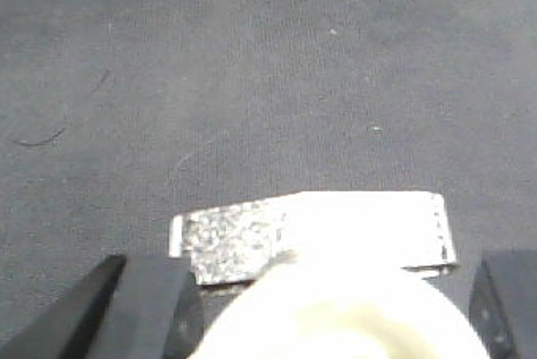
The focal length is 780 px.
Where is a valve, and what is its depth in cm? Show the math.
Pixel: (308, 234)
Edge pixels: (169, 244), (449, 227)
Span in the image = √((449 − 169)² + (244 − 227)²) = 281 px
Real span ≈ 5.7 cm
Distance from the camera = focal length × real span ÷ span in the image = 780 × 5.7 ÷ 281 = 15.8 cm
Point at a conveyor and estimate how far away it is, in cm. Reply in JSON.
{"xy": [466, 54], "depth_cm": 67.5}
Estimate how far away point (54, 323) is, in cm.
9.8
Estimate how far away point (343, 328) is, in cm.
11.3
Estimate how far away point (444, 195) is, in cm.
56.8
